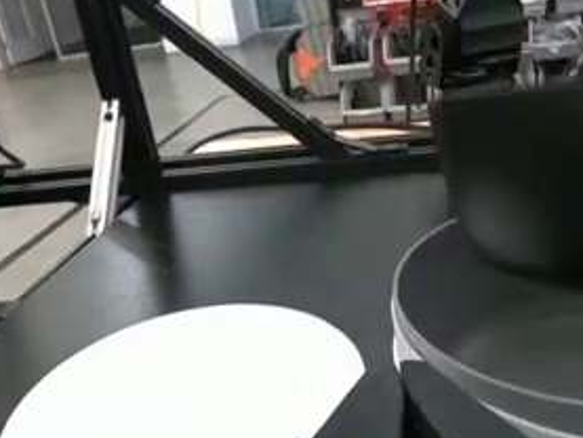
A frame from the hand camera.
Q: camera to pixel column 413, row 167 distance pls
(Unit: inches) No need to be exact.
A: Approximately 27 in.
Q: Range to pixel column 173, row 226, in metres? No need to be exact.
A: Approximately 0.66 m.
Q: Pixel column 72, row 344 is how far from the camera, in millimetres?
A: Approximately 482 mm.
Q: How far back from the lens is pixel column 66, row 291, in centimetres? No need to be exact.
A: Approximately 57 cm.
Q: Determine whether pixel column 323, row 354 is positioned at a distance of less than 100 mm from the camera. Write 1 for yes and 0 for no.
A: 0
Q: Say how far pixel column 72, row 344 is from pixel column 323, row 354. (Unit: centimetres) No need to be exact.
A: Approximately 22 cm.
